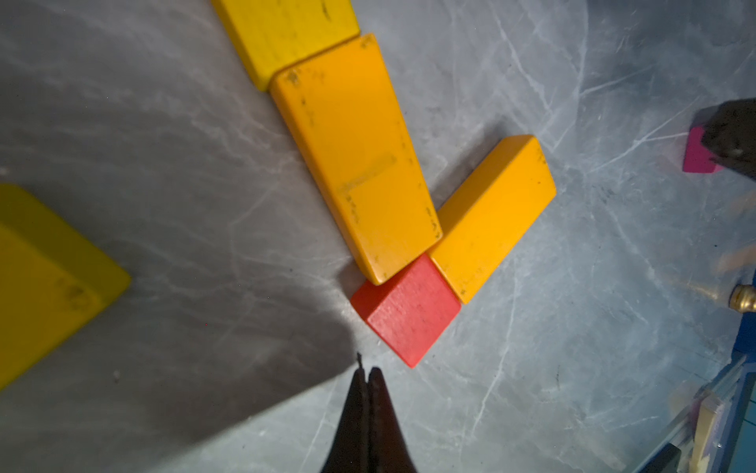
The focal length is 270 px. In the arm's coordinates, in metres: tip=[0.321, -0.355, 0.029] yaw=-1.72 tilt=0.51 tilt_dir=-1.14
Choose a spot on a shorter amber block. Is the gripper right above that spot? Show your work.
Shorter amber block: pixel (495, 212)
Going straight down, the gripper lands at: (357, 361)
Offset right in the image ≈ 0.051 m
Offset up in the image ≈ 0.055 m
Image right, in the arm's axes = (cos(yaw), sin(yaw)) = (cos(-1.72), sin(-1.72)) = (-0.149, -0.989)
Image up, in the arm's axes = (-sin(yaw), cos(yaw)) = (0.989, -0.149)
Move = offset right × image right + offset up × image up = 0.051 × (-0.149, -0.989) + 0.055 × (0.989, -0.149) = (0.047, -0.059) m
New position = tip + move = (0.321, -0.355) + (0.047, -0.059) = (0.368, -0.414) m
Distance to move = √(0.047² + (-0.059)²) = 0.075 m
Lined up (within 0.02 m)? 0.075 ≥ 0.02, so no
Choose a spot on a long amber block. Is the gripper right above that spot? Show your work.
Long amber block: pixel (356, 155)
Going straight down, the gripper lands at: (357, 361)
Offset right in the image ≈ -0.006 m
Offset up in the image ≈ 0.074 m
Image right, in the arm's axes = (cos(yaw), sin(yaw)) = (cos(-1.72), sin(-1.72)) = (-0.149, -0.989)
Image up, in the arm's axes = (-sin(yaw), cos(yaw)) = (0.989, -0.149)
Move = offset right × image right + offset up × image up = -0.006 × (-0.149, -0.989) + 0.074 × (0.989, -0.149) = (0.074, -0.005) m
New position = tip + move = (0.321, -0.355) + (0.074, -0.005) = (0.395, -0.360) m
Distance to move = √(0.074² + (-0.005)²) = 0.074 m
Lined up (within 0.02 m)? 0.074 ≥ 0.02, so no
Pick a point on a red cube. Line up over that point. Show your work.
Red cube: pixel (408, 310)
Going straight down, the gripper lands at: (357, 361)
Offset right in the image ≈ 0.014 m
Offset up in the image ≈ 0.024 m
Image right, in the arm's axes = (cos(yaw), sin(yaw)) = (cos(-1.72), sin(-1.72)) = (-0.149, -0.989)
Image up, in the arm's axes = (-sin(yaw), cos(yaw)) = (0.989, -0.149)
Move = offset right × image right + offset up × image up = 0.014 × (-0.149, -0.989) + 0.024 × (0.989, -0.149) = (0.022, -0.017) m
New position = tip + move = (0.321, -0.355) + (0.022, -0.017) = (0.343, -0.372) m
Distance to move = √(0.022² + (-0.017)²) = 0.028 m
Lined up before the move (within 0.02 m)? 0.028 ≥ 0.02, so no
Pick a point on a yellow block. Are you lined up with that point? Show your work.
Yellow block: pixel (287, 32)
Going straight down, the gripper lands at: (357, 361)
Offset right in the image ≈ -0.023 m
Offset up in the image ≈ 0.100 m
Image right, in the arm's axes = (cos(yaw), sin(yaw)) = (cos(-1.72), sin(-1.72)) = (-0.149, -0.989)
Image up, in the arm's axes = (-sin(yaw), cos(yaw)) = (0.989, -0.149)
Move = offset right × image right + offset up × image up = -0.023 × (-0.149, -0.989) + 0.100 × (0.989, -0.149) = (0.102, 0.008) m
New position = tip + move = (0.321, -0.355) + (0.102, 0.008) = (0.423, -0.347) m
Distance to move = √(0.102² + 0.008²) = 0.102 m
Lined up (within 0.02 m)? 0.102 ≥ 0.02, so no
